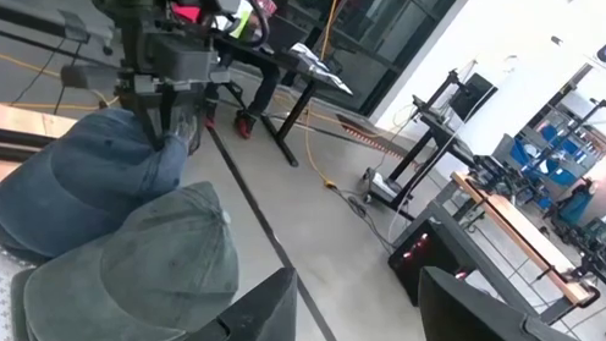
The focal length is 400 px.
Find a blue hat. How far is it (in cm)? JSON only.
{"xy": [65, 199], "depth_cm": 48.3}
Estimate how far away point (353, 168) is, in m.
4.30
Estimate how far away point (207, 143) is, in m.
2.97
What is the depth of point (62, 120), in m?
0.92
